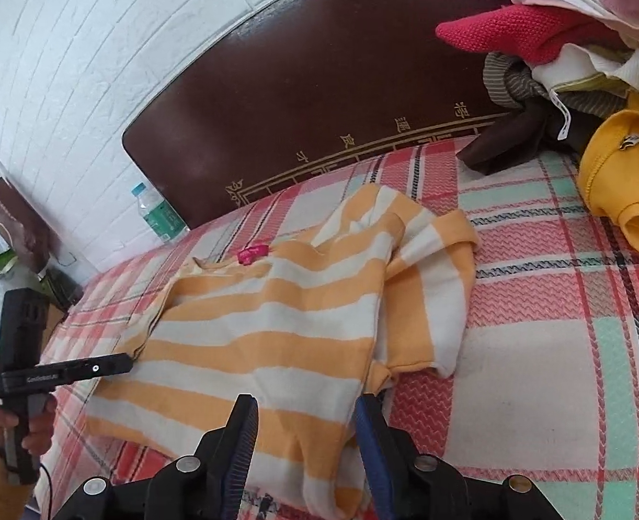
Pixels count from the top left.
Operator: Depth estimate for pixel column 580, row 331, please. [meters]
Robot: 0.122
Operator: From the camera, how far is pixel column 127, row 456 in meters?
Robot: 0.220
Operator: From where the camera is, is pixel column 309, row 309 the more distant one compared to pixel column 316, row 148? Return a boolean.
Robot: false
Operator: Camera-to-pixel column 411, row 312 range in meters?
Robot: 0.174
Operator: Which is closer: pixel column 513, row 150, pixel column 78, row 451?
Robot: pixel column 513, row 150
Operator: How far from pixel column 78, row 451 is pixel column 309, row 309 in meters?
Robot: 0.369
